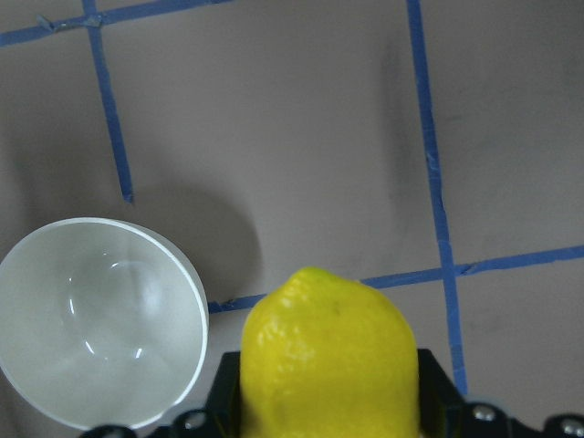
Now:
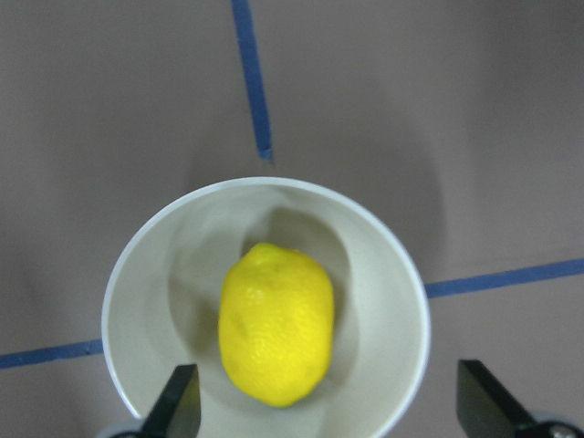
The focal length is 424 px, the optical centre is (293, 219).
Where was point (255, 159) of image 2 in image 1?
[121, 201]
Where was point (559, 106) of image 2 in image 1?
[332, 169]
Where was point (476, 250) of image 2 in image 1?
[282, 270]
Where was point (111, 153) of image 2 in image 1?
[20, 194]
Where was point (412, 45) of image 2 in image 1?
[228, 125]
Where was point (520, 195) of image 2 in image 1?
[310, 231]
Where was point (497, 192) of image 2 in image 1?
[294, 229]
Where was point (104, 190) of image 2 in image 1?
[14, 220]
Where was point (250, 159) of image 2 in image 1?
[118, 201]
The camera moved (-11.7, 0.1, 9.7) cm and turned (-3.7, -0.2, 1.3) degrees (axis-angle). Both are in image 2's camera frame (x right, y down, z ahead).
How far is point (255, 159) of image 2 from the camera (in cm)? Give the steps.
Match in image 1: (121, 201)
Lens distortion: small
With the camera's turn undone = (121, 201) rotated by (3.7, 0.2, -1.3) degrees = (121, 177)
Shift in x = 121 - 255 = -134 px
Pixels from centre = 121 - 293 = -172 px
Depth = (focal length * move right - pixels from centre * move ahead) / shift = (424 * (-11.7) - (-172) * 9.7) / (-134) = (-4960.8 - (-1668.4)) / (-134) = -3292.4 / (-134) = 24.6 cm
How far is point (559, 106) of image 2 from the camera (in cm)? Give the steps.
Match in image 1: (332, 169)
Lens distortion: small
With the camera's turn undone = (332, 169) rotated by (3.7, 0.2, -1.3) degrees = (332, 140)
Shift in x = 332 - 559 = -227 px
Pixels from centre = 332 - 293 = 39 px
Depth = (focal length * move right - pixels from centre * move ahead) / shift = (424 * (-11.7) - 39 * 9.7) / (-227) = (-4960.8 - 378.3) / (-227) = -5339.1 / (-227) = 23.5 cm
